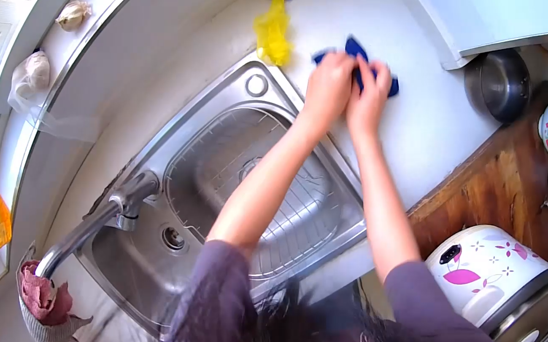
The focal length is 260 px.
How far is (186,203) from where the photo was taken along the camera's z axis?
529 millimetres

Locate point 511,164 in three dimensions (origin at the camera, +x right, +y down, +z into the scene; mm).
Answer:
(471, -15, 357)

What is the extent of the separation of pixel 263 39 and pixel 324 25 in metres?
0.11

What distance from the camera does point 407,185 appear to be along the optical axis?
439 mm

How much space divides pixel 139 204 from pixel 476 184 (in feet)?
2.07

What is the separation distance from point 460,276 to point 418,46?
39.6 cm

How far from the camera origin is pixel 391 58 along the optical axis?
0.38 m

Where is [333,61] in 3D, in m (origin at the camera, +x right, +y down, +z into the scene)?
(0.081, -0.158, 0.343)

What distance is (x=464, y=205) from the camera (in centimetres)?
38.3

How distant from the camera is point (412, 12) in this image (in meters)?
0.35

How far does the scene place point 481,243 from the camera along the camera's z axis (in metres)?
0.31

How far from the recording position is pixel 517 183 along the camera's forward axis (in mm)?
368

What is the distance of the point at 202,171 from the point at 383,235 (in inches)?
16.64

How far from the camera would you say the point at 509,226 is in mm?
387

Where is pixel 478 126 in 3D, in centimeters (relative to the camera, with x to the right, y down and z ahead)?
(40.4, -9.3, 39.6)

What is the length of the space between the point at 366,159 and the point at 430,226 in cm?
19.2

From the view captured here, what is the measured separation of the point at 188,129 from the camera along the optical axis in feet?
1.48
